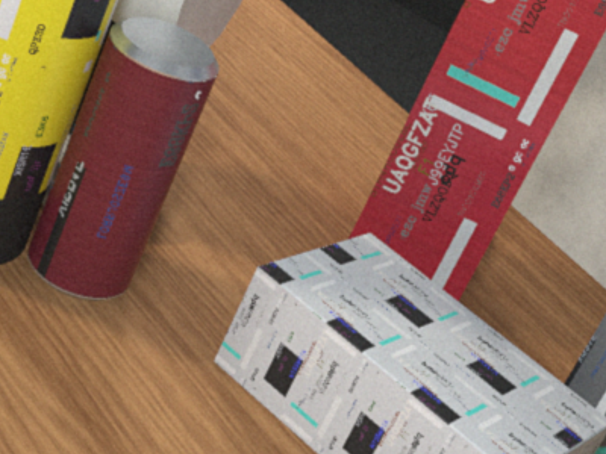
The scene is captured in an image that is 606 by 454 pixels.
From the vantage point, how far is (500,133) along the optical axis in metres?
0.79

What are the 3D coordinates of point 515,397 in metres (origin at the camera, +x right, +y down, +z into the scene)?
(0.098, 0.079, 0.661)

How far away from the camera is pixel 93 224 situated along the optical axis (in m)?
0.67

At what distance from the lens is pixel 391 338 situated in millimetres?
661

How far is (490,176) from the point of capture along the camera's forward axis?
2.638 feet

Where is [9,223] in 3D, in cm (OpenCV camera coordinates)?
(-13.9, -0.2, 67.9)

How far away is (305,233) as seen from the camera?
33.22 inches

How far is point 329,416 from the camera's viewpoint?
658mm

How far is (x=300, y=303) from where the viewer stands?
0.66 meters

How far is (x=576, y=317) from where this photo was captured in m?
0.89

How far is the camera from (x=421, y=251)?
32.78 inches
